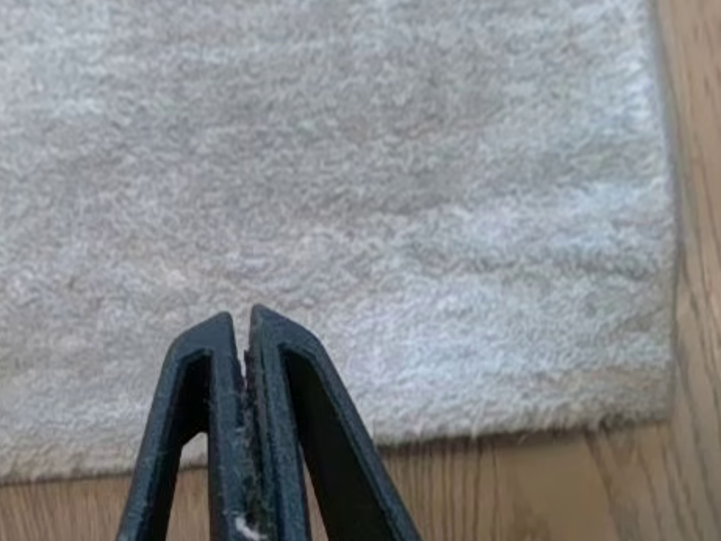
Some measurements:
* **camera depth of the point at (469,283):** 0.588 meters
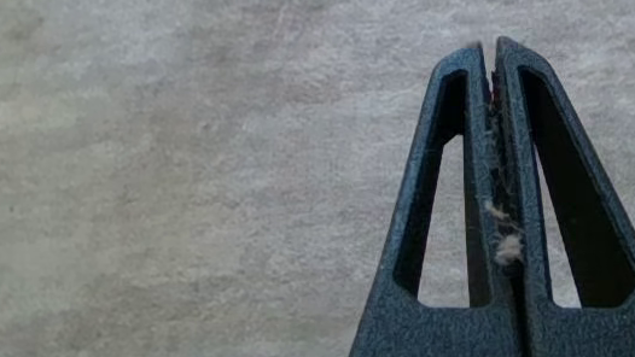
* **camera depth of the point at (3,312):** 0.821 meters
